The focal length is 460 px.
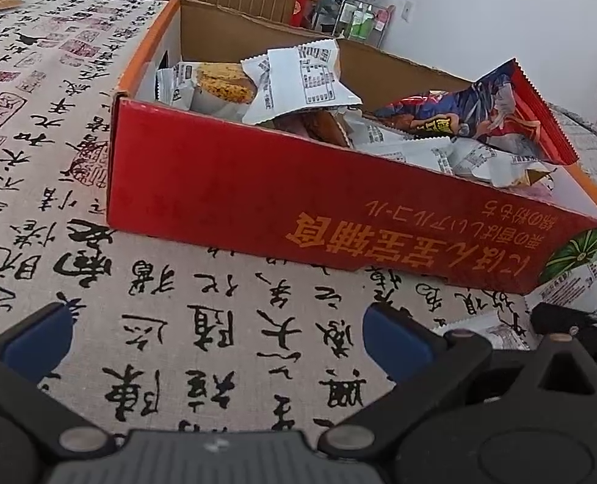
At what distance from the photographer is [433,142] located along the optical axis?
0.272 meters

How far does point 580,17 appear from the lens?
0.887 metres

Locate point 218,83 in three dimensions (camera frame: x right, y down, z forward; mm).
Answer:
(-45, -93, 254)

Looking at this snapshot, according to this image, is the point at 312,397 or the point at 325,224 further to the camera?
the point at 325,224

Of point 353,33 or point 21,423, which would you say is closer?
point 21,423

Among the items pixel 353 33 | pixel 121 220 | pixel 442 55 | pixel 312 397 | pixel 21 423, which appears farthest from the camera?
pixel 353 33

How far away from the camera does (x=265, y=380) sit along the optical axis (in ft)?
0.564

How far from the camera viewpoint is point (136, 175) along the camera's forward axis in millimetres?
183

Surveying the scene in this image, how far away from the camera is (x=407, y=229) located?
0.221m

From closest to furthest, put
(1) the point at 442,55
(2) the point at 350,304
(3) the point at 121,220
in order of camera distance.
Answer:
(3) the point at 121,220 → (2) the point at 350,304 → (1) the point at 442,55

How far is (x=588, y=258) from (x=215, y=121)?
0.835 feet

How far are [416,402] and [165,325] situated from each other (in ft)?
0.407

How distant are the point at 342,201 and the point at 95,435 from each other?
160 millimetres

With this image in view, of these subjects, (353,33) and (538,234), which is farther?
(353,33)

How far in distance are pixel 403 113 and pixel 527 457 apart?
301mm

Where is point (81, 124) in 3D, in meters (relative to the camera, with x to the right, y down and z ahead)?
(-0.138, -0.075, 0.263)

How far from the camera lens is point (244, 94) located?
258mm

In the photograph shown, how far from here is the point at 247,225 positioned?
20.9 centimetres

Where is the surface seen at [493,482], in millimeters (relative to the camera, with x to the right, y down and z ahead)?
(28, 33, 52)

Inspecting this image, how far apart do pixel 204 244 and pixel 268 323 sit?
0.051m

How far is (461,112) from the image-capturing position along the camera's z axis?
0.273 meters

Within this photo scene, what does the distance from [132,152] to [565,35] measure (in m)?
1.193

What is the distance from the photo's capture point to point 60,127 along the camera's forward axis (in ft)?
0.831
